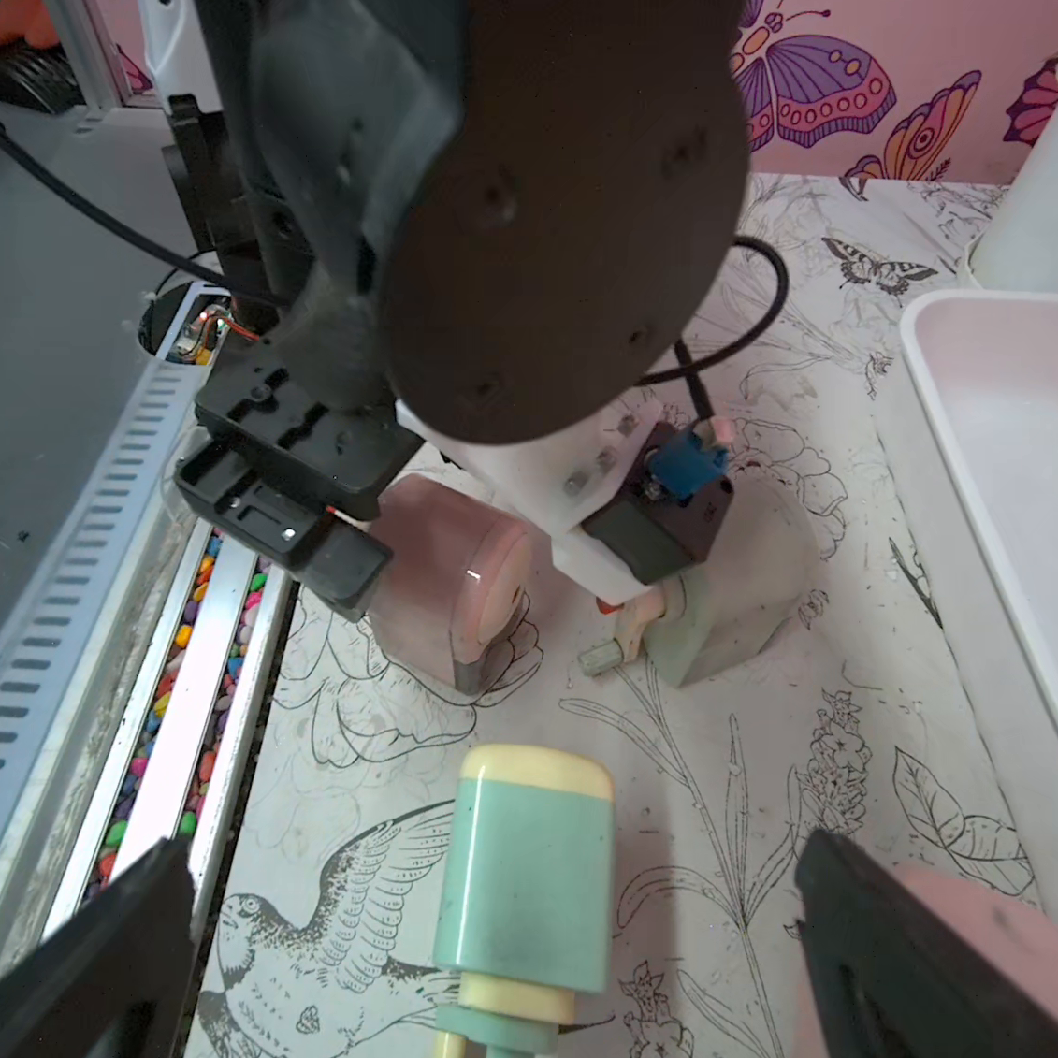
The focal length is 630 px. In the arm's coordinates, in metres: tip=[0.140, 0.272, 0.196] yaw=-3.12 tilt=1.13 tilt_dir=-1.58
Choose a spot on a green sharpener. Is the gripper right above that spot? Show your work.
Green sharpener: at (529, 880)
Where the gripper would land: (479, 958)
Offset right in the image ≈ 0.014 m
Offset up in the image ≈ 0.019 m
Image right, in the arm's axes = (cos(yaw), sin(yaw)) = (cos(-3.12), sin(-3.12)) = (-1.000, -0.022)
Image up, in the arm's axes = (-sin(yaw), cos(yaw)) = (0.022, -1.000)
Move = offset right · image right + offset up · image up = 0.014 · (-1.000, -0.022) + 0.019 · (0.022, -1.000) = (-0.014, -0.019) m
Goal = tip + move = (0.140, 0.272) + (-0.014, -0.019) = (0.126, 0.253) m
Distance to move = √((-0.014)² + (-0.019)²) = 0.024 m
Lined up (within 0.02 m)? 0.024 ≥ 0.02, so no
